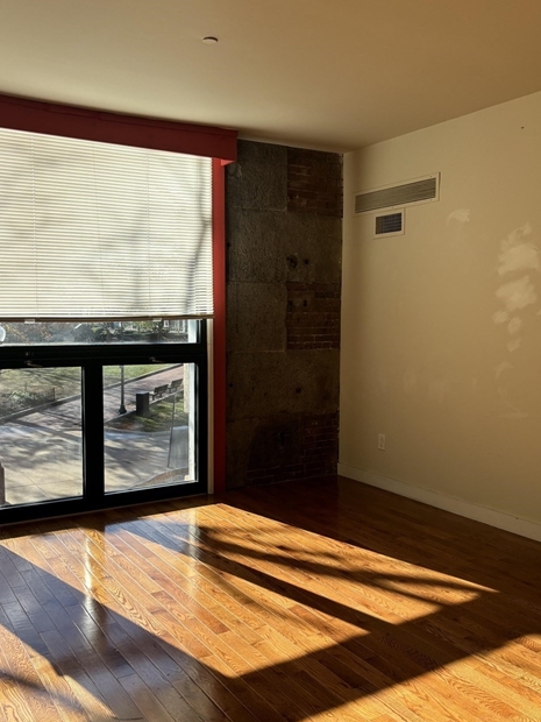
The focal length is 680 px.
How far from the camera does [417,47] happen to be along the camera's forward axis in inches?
133

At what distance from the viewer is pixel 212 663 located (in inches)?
106

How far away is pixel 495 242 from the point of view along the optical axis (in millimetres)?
4378

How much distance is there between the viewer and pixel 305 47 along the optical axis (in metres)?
3.36

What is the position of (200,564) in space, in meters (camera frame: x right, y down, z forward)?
(-0.39, 1.13, 3.72)

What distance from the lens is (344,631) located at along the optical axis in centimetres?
295

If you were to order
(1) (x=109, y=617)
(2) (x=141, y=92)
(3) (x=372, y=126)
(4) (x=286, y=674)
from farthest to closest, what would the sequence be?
(3) (x=372, y=126)
(2) (x=141, y=92)
(1) (x=109, y=617)
(4) (x=286, y=674)

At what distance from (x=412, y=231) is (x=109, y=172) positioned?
218 cm

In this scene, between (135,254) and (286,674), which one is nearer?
(286,674)

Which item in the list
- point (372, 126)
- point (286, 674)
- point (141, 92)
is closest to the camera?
point (286, 674)

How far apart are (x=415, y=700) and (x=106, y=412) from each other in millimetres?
2955

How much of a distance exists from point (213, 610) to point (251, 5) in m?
2.69

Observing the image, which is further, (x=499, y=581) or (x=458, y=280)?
(x=458, y=280)

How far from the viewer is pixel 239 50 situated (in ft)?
11.1

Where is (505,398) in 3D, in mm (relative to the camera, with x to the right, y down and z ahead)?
(1500, 244, 4323)

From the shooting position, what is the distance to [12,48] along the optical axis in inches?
133

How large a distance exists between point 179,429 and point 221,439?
333 millimetres

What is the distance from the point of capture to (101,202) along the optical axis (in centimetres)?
457

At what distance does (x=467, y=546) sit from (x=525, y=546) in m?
0.35

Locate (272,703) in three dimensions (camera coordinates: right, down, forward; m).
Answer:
(0.01, 1.24, 2.41)

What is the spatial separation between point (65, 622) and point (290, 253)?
3327 mm

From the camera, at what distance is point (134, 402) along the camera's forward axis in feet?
15.8

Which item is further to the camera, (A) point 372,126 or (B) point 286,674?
(A) point 372,126
